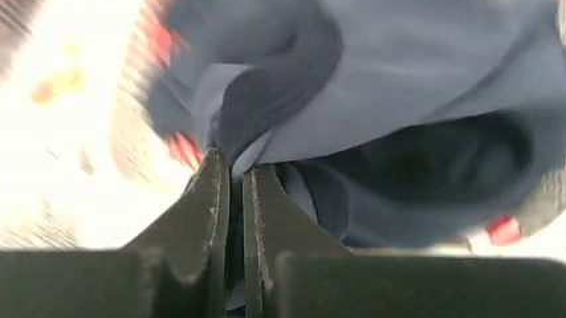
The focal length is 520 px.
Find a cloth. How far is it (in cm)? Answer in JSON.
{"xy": [422, 139], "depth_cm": 30.7}
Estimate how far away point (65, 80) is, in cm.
56.8
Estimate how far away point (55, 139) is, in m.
0.546
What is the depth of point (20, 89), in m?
0.588
